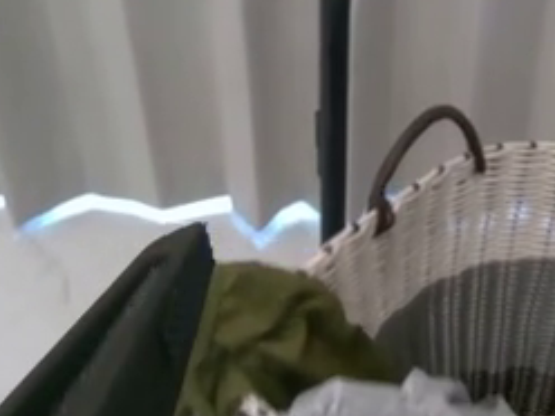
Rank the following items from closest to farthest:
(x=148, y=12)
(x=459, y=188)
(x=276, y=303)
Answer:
1. (x=276, y=303)
2. (x=459, y=188)
3. (x=148, y=12)

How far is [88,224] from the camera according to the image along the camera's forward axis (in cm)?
141.8

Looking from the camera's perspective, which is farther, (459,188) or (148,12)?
(148,12)

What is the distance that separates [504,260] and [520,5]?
583 millimetres

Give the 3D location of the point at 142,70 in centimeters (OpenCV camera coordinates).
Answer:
(-21.8, -22.8, 130.1)

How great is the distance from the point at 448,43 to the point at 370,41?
5.39 inches

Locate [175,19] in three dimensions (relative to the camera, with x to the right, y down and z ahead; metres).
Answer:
(-0.157, -0.306, 1.259)

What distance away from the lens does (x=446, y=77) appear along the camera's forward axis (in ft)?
4.086

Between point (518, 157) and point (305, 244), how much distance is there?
696mm

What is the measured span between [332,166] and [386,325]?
0.159 m

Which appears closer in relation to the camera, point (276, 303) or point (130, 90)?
point (276, 303)

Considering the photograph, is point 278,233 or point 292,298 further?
point 278,233

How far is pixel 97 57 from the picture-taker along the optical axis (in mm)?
1320

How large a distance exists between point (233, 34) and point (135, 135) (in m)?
0.279

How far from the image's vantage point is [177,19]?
1.259 m

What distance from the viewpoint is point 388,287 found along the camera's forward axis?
0.662 metres

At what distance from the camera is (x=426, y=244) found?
677 mm

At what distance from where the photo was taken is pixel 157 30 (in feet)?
4.158

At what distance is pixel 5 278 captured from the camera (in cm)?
129.0

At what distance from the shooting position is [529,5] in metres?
1.159

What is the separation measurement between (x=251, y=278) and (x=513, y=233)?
37.9cm

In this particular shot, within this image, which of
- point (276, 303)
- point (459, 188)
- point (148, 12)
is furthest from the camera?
point (148, 12)

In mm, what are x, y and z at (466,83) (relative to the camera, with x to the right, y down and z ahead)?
(327, -218, 1239)
